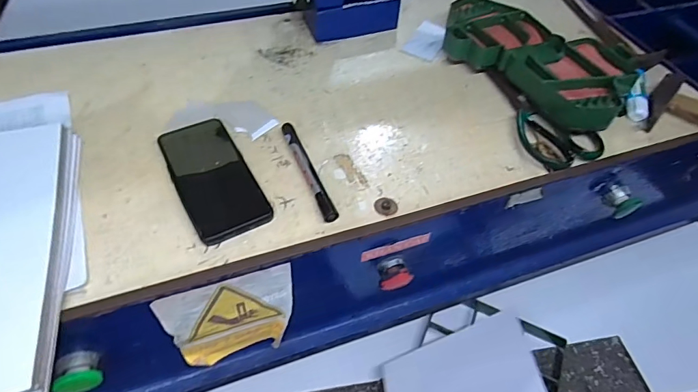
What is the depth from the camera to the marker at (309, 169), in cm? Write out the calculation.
Opposite edges: (284, 123), (333, 221)
True size across the line of sight ≈ 12.1 cm
Size in the image = √((333 - 284)² + (221 - 123)²) = 110 px
Focal length ≈ 440 px
Depth = focal length × true size / size in the image = 440 × 12.1 / 110 = 48.4 cm
